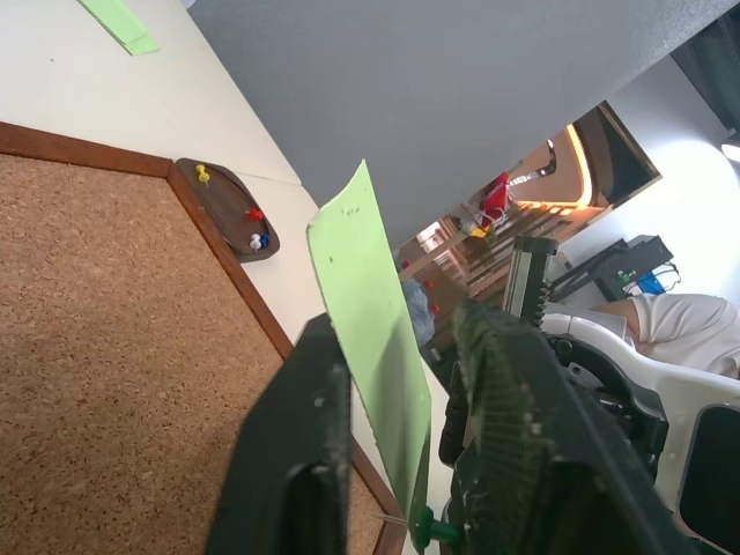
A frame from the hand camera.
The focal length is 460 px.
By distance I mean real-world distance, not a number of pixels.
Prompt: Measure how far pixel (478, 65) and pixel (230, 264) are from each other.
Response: 566 millimetres

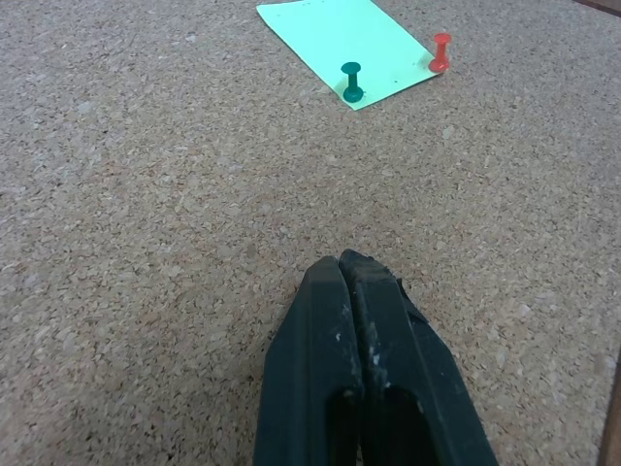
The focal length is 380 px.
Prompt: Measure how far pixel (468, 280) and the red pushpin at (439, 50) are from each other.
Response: 95 millimetres

